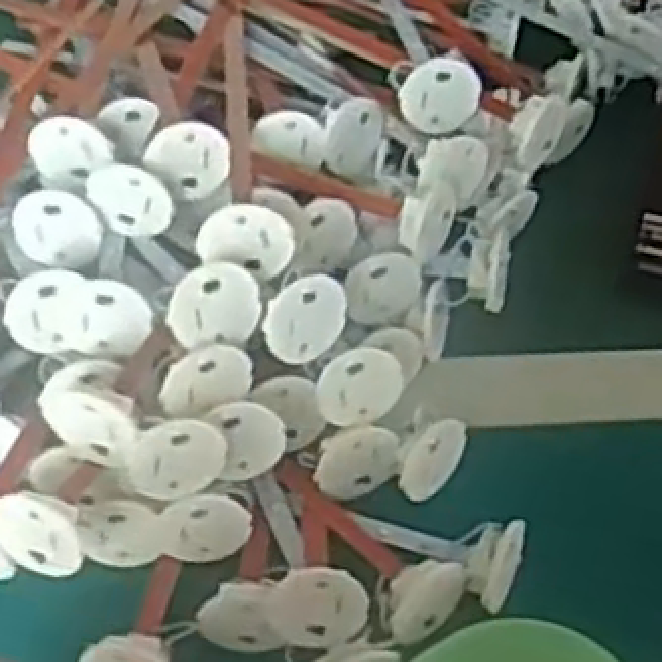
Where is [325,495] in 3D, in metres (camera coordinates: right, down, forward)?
(-0.002, 0.072, 0.539)

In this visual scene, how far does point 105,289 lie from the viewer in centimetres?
52.9

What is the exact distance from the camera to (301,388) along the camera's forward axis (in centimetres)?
54.0

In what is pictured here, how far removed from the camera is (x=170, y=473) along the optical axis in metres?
0.49

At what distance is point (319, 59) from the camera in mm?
703

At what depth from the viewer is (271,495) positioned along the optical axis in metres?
0.54

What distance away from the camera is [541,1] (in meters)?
0.73

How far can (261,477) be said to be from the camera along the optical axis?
1.763ft

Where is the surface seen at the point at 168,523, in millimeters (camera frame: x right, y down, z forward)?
(-66, 80, 510)

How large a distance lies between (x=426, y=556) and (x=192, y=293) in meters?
0.14

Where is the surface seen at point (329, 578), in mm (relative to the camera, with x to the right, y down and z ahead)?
(0, 96, 476)

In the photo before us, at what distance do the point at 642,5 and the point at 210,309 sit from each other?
1.133ft

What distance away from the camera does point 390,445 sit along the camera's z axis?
541mm

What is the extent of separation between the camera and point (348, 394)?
0.53 metres
